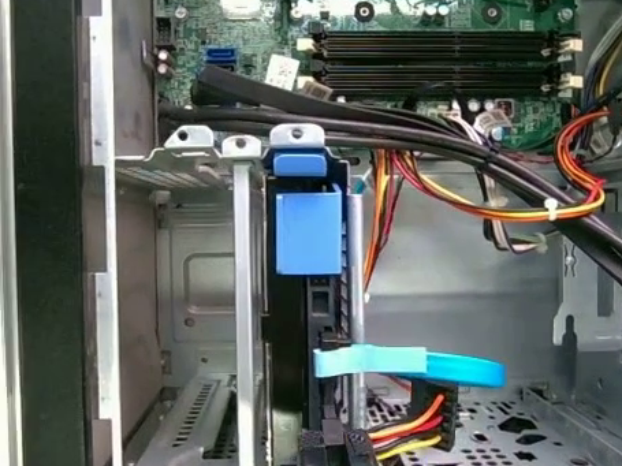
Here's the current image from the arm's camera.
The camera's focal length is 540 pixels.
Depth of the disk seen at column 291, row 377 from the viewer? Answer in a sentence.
Along the camera's viewing axis, the disk seen at column 291, row 377 is 17.9 centimetres out.
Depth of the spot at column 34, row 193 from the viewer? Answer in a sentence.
Along the camera's viewing axis, the spot at column 34, row 193 is 15.3 centimetres out.
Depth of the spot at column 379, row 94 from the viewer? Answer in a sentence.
Along the camera's viewing axis, the spot at column 379, row 94 is 31.0 centimetres out.
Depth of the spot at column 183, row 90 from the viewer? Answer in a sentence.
Along the camera's viewing axis, the spot at column 183, row 90 is 31.0 centimetres out.
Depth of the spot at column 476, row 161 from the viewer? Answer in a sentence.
Along the camera's viewing axis, the spot at column 476, row 161 is 25.7 centimetres out.
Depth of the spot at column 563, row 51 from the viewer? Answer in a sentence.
Along the camera's viewing axis, the spot at column 563, row 51 is 30.6 centimetres out.
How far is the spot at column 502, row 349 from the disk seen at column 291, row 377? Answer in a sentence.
The distance from the spot at column 502, row 349 to the disk seen at column 291, row 377 is 20.5 centimetres.
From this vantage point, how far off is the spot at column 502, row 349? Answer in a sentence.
The distance between the lens and the spot at column 502, row 349 is 33.9 centimetres.
